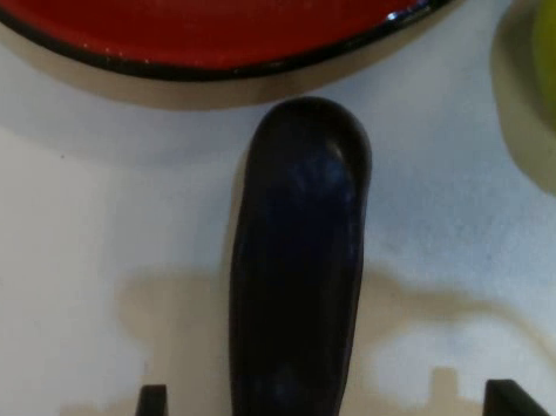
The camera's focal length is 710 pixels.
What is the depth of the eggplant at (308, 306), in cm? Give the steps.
Actual span: about 3.9 cm
Endpoints: (229, 300), (356, 311)
Apparent span = sqrt((356 - 229)^2 + (311 - 300)^2) = 127 px
Depth = focal length * actual span / apparent span = 710 * 3.9 / 127 = 21.8 cm
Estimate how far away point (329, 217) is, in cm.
21.1
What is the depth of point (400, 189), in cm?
23.1
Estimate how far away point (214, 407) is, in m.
0.24
